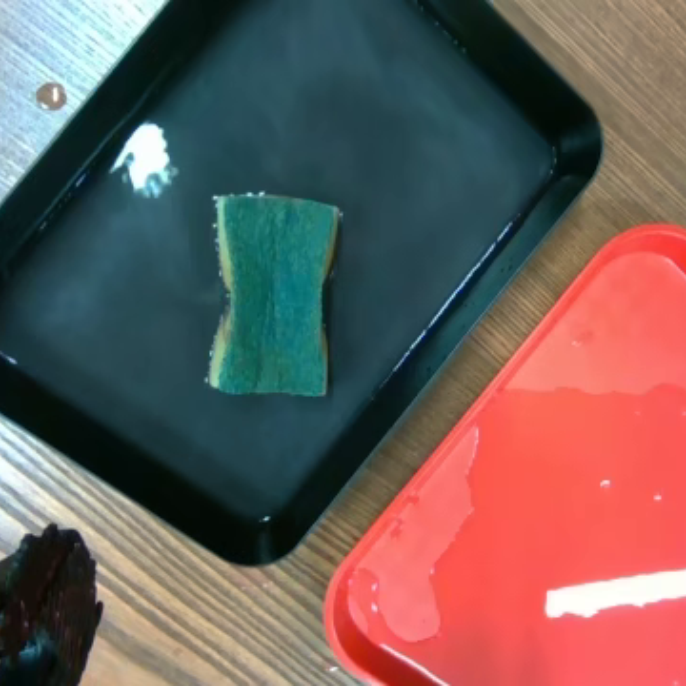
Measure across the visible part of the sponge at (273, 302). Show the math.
Physical size ≈ 9.0 cm
Opposite edges: (269, 393), (278, 197)
Size in the image = √((278 - 269)² + (393 - 197)²) = 196 px
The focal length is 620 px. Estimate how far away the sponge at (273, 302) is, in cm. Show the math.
Depth = focal length · physical size / size in the image = 620 · 9.0 / 196 = 28.5 cm
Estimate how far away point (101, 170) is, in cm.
28.4
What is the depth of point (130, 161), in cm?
28.6
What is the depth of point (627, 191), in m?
0.338
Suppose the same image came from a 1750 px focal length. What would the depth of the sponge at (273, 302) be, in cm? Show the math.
Depth = focal length · physical size / size in the image = 1750 · 9.0 / 196 = 80.4 cm
